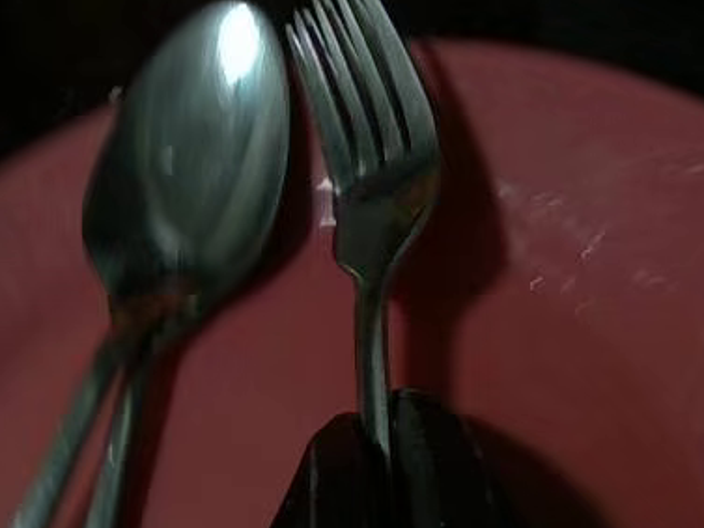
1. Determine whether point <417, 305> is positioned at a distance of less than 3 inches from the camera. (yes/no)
no
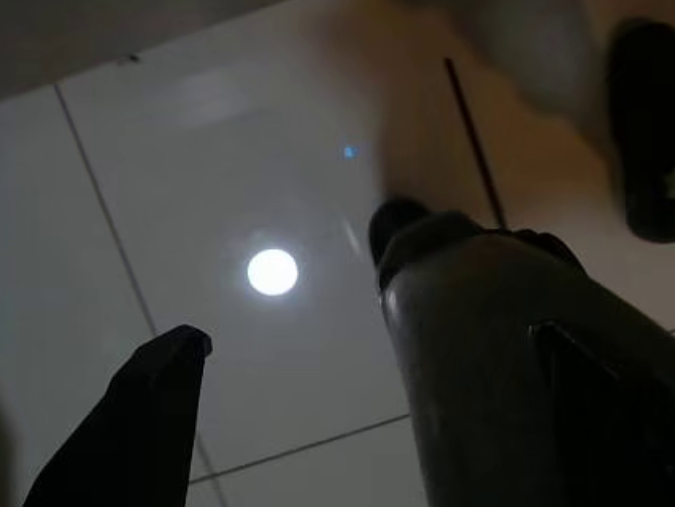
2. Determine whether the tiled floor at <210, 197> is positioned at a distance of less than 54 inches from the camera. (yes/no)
yes
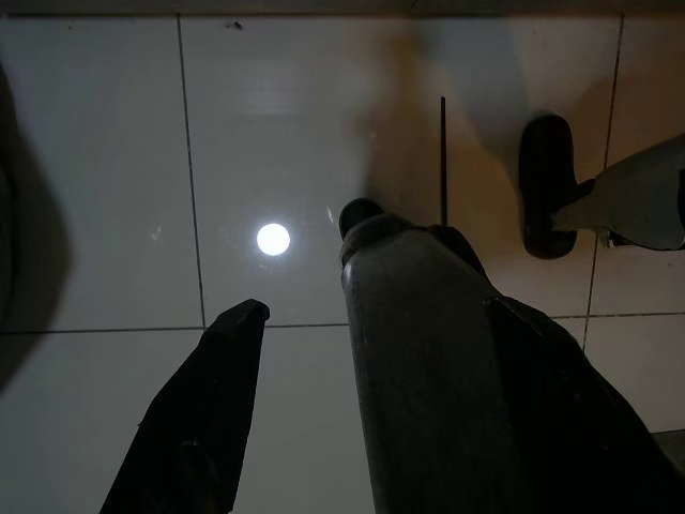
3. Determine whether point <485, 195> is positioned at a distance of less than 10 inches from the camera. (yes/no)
no
